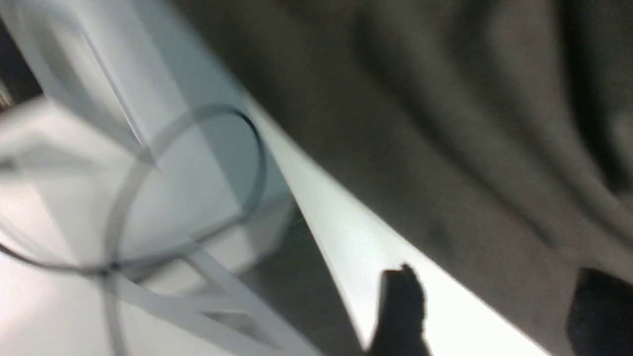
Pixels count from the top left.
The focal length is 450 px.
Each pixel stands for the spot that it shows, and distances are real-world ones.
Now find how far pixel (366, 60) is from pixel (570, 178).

Straight line: 97 mm.

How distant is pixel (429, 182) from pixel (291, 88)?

approx 70 mm

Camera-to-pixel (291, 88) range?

Around 185 mm.

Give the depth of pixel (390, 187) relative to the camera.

Maybe 191 mm.

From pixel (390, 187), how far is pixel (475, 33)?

It comes to 70 mm.

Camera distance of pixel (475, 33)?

The camera is 177 mm from pixel (475, 33).

